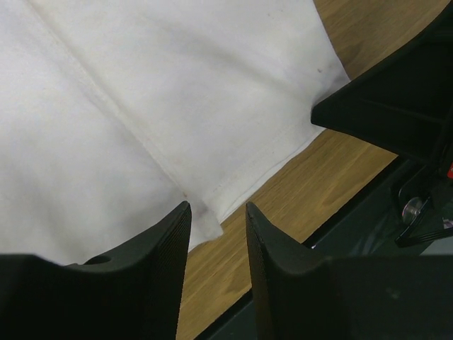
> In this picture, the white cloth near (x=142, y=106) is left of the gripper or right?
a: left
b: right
a
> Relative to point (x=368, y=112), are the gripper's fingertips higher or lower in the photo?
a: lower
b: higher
a
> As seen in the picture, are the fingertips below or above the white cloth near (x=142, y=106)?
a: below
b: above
a
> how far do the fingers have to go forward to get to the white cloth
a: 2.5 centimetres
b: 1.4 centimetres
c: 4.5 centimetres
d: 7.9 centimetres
c
